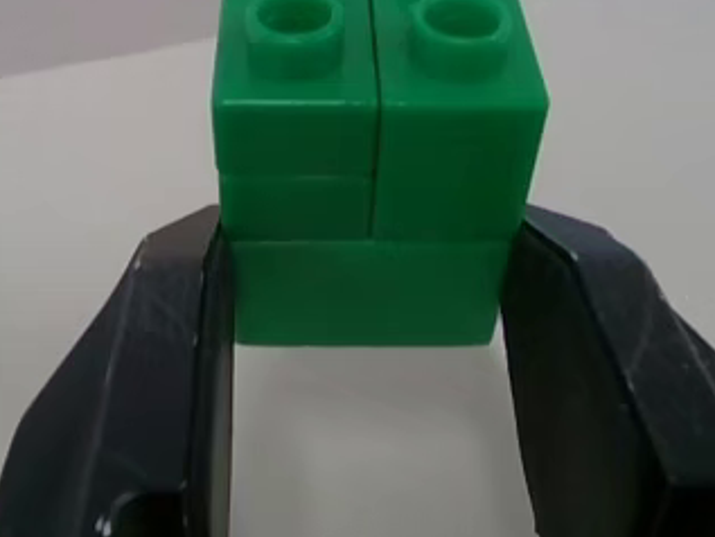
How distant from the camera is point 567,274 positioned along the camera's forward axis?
3.18 inches

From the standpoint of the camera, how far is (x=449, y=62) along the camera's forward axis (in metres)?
0.081

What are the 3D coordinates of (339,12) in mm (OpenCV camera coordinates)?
(-2, -24, 83)

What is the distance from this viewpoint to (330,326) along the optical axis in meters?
0.104

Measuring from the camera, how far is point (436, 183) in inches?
3.43

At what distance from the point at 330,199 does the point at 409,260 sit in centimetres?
1.2

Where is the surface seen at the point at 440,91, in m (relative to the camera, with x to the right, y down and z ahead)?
(0.008, -0.016, 0.082)

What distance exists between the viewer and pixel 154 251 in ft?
0.279

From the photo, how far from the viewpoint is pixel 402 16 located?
8.9 centimetres

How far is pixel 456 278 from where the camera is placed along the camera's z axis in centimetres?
9.7

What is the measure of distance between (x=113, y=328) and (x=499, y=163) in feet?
0.127

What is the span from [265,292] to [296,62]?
2.9 centimetres

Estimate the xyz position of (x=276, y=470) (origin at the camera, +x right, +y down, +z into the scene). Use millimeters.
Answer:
(-11, 27, 124)

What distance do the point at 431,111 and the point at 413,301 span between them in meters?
0.026

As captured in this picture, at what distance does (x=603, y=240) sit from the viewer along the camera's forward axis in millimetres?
86

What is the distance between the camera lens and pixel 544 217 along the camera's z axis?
92 millimetres
